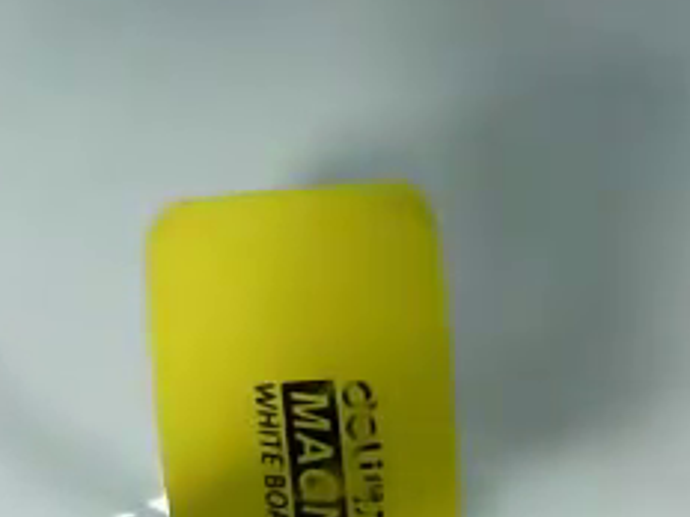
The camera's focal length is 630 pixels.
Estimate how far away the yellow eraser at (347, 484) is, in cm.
10.1
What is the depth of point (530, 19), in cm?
18.3
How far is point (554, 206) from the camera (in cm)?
17.8
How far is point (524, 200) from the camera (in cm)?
17.9
